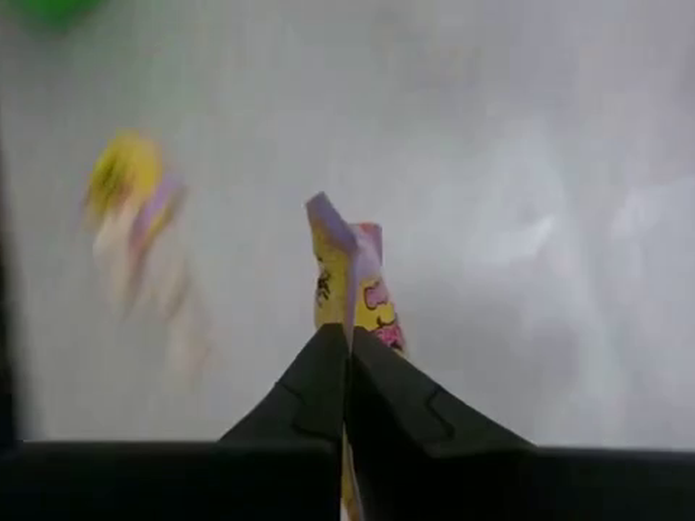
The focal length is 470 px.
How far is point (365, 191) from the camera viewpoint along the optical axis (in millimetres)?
302

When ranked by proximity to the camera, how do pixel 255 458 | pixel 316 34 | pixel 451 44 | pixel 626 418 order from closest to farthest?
1. pixel 255 458
2. pixel 626 418
3. pixel 451 44
4. pixel 316 34

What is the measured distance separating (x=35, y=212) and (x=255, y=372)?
24.1cm

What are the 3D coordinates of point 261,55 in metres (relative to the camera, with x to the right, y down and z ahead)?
(-0.063, -0.148, 0.335)

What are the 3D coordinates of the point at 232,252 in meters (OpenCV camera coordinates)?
(-0.081, -0.005, 0.321)

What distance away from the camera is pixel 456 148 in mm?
291

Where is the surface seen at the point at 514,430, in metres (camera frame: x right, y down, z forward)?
(0.090, 0.093, 0.264)

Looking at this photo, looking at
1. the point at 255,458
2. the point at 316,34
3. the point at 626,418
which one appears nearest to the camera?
the point at 255,458

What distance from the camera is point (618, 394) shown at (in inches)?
10.00

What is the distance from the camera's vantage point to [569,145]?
27.6cm

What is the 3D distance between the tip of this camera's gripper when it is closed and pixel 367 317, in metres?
0.018

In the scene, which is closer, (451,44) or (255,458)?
(255,458)

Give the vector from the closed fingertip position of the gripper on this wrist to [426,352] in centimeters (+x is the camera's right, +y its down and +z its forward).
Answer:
(4.5, 3.5, 17.1)

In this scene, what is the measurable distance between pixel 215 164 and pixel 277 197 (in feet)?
0.188

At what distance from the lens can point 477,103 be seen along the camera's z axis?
29.2cm

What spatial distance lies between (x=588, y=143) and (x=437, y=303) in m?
0.121

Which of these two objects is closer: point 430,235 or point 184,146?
point 430,235

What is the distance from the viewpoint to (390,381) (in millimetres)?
77

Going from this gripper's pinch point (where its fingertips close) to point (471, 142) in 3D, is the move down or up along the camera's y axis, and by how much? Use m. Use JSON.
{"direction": "up", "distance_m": 0.090}

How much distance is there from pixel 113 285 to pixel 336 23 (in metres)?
0.250

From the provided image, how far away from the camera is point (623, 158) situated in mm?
268

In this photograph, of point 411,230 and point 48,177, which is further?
point 48,177

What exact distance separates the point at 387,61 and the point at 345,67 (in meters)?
0.028

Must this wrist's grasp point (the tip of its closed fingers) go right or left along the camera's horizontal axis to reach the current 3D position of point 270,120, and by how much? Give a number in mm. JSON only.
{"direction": "left", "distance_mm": 55}

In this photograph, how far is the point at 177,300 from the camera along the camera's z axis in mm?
326

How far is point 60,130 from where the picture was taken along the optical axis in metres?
0.374

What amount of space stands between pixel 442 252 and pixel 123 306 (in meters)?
0.232
